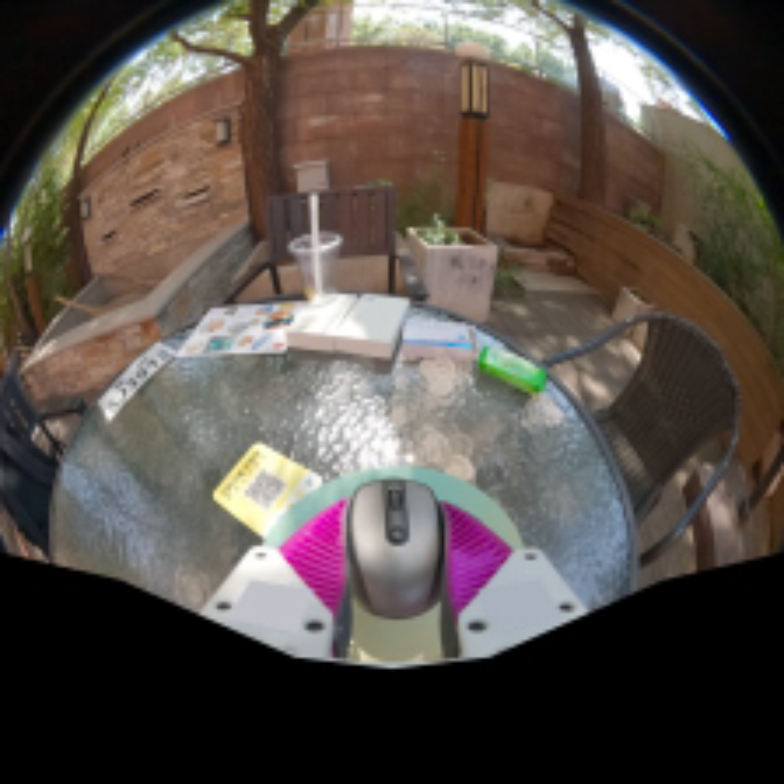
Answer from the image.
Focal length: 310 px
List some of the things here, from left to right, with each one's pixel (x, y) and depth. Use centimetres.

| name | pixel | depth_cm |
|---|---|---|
| sticker sheet | [243, 327] | 46.8 |
| yellow card | [264, 484] | 27.2 |
| white book | [313, 327] | 41.3 |
| clear plastic cup | [316, 281] | 48.4 |
| white book | [372, 327] | 41.5 |
| stone planter | [460, 278] | 158.8 |
| green bottle | [519, 372] | 36.6 |
| stone planter | [631, 302] | 172.7 |

